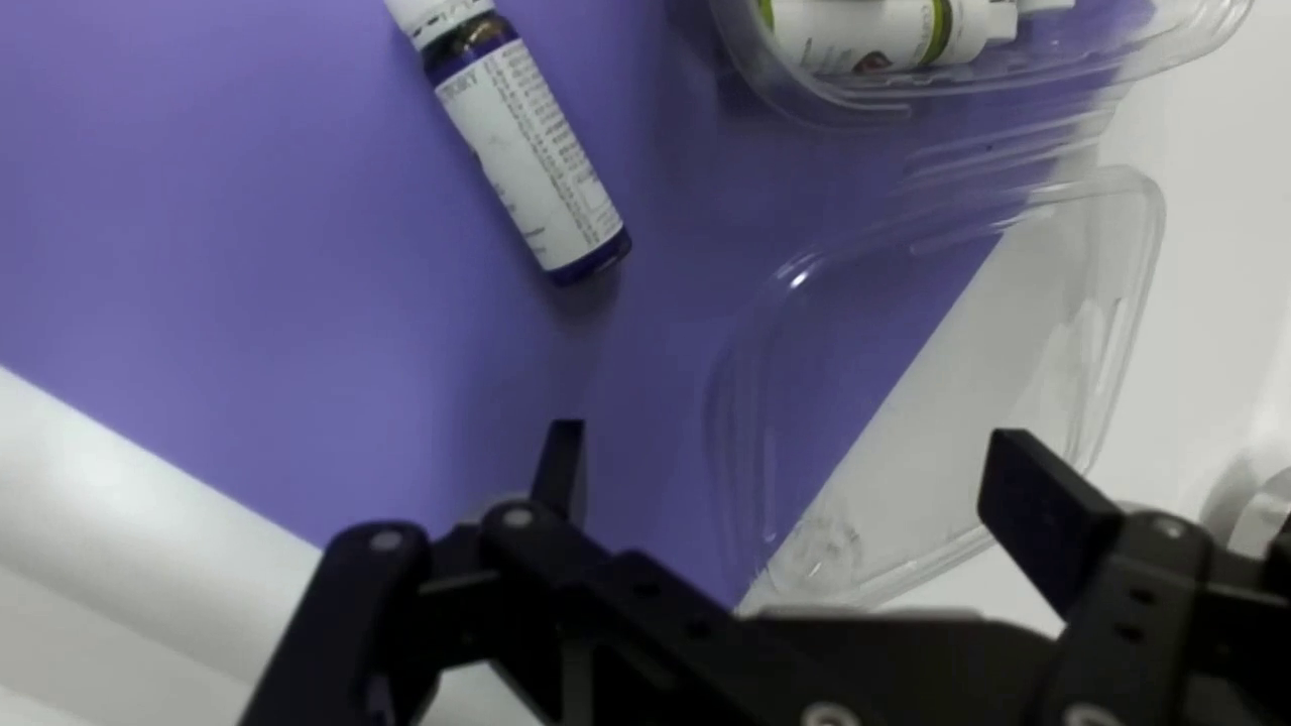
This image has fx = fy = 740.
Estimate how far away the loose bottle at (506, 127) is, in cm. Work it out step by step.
Real size ≈ 2.3 cm
Opposite edges: (469, 148), (556, 100)
Size in pixels = √((556 - 469)² + (148 - 100)²) = 99 px
Distance = focal length · real size / size in pixels = 740 · 2.3 / 99 = 17.2 cm
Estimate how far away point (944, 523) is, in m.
0.284
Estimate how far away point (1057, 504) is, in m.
0.131
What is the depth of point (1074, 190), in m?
0.286
